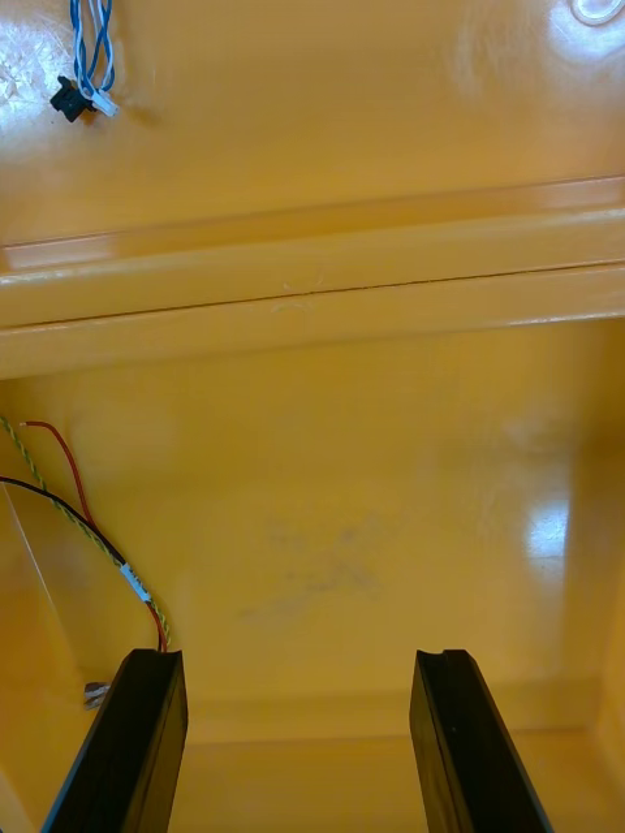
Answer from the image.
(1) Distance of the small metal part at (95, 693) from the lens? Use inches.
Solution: Roughly 11.9 in.
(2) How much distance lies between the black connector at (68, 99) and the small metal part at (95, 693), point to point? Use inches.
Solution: Roughly 12.0 in.
